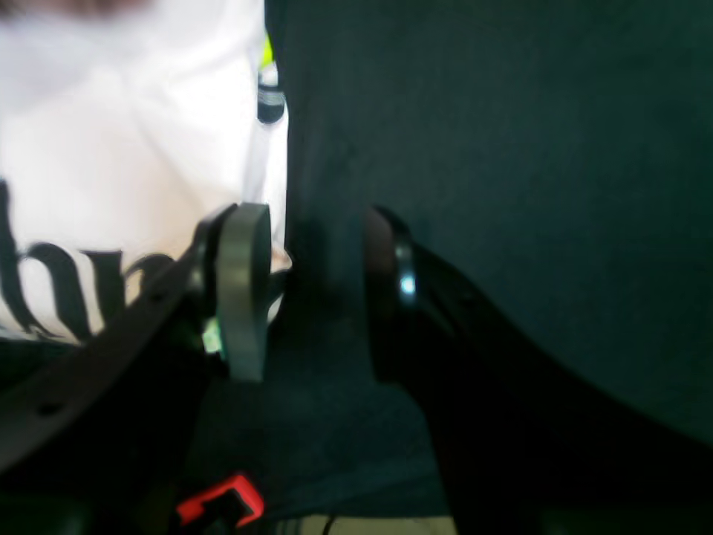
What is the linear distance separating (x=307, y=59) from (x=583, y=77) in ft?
0.358

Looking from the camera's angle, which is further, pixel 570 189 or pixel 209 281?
pixel 570 189

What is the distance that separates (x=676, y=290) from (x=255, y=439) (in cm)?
21.9

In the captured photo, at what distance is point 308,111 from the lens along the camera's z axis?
0.175m

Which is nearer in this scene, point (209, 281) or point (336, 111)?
point (209, 281)

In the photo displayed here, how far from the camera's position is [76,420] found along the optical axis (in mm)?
50

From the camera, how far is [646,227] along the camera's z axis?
0.184m

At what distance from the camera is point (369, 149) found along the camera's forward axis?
0.178m

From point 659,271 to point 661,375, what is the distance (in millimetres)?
52

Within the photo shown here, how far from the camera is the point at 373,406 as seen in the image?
218 mm

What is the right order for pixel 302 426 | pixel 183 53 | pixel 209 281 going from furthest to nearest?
pixel 302 426, pixel 183 53, pixel 209 281

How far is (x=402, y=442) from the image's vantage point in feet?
0.735

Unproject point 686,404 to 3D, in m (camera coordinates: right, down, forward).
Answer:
(0.154, 0.064, 0.207)

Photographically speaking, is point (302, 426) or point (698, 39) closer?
point (698, 39)

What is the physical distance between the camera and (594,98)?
17.0cm

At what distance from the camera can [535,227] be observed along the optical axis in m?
0.186

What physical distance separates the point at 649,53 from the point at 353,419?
206mm

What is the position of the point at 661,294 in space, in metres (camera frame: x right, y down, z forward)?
(0.131, 0.012, 0.192)

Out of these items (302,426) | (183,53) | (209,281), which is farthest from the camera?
(302,426)

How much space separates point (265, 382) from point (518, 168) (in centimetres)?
16.1

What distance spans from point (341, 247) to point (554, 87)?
10.7cm

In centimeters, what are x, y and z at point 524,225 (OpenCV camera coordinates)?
(7.2, -1.8, 18.6)

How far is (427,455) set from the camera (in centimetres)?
22.6
